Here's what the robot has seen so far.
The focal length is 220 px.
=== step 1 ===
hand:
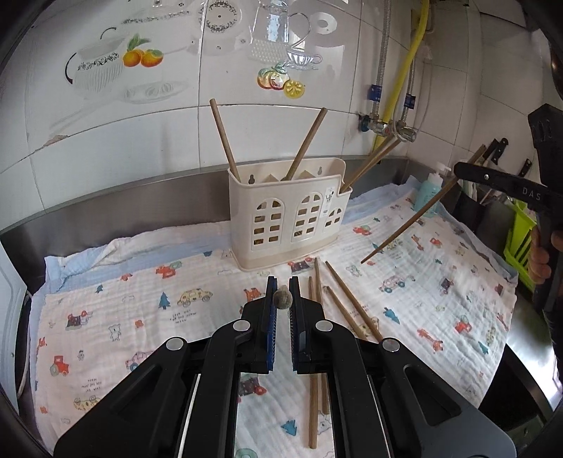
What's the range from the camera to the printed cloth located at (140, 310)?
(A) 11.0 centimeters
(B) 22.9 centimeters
(B) 22.9 centimeters
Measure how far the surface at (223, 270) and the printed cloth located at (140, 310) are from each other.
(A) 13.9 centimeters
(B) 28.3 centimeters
(A) 13.9 centimeters
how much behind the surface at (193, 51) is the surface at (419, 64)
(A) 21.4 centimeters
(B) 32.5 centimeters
(A) 21.4 centimeters
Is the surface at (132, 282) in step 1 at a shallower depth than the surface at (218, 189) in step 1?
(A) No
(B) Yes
(B) Yes
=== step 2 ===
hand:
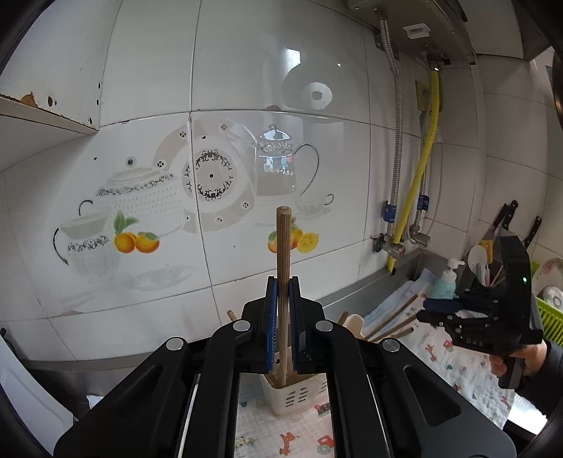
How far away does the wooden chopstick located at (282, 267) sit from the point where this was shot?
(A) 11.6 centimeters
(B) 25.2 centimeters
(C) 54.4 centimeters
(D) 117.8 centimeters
(A) 11.6 centimeters
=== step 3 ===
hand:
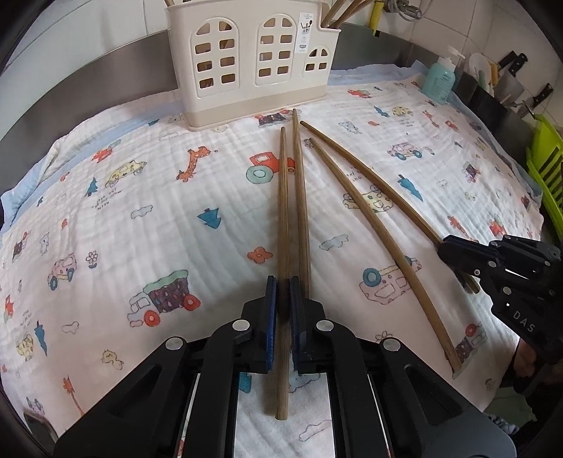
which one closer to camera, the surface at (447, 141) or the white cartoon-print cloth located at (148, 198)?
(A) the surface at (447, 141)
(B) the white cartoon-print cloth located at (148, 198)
(B) the white cartoon-print cloth located at (148, 198)
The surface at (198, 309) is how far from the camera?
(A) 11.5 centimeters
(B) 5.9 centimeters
(A) 11.5 centimeters
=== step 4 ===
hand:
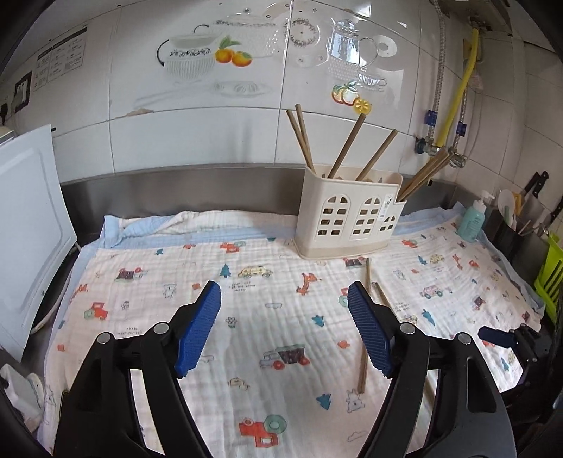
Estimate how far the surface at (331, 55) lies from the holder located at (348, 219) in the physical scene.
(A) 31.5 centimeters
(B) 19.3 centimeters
(A) 31.5 centimeters
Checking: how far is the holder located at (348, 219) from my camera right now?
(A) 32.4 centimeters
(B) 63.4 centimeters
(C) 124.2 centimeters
(A) 32.4 centimeters
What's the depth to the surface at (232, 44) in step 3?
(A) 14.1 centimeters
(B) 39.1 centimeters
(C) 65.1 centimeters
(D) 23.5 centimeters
(A) 14.1 centimeters
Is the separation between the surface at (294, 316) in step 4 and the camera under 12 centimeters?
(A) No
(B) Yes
(A) No
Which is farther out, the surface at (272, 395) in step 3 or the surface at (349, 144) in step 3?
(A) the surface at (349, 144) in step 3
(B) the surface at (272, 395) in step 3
(A) the surface at (349, 144) in step 3
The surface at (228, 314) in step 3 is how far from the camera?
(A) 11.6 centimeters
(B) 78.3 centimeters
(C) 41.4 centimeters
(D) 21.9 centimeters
(A) 11.6 centimeters
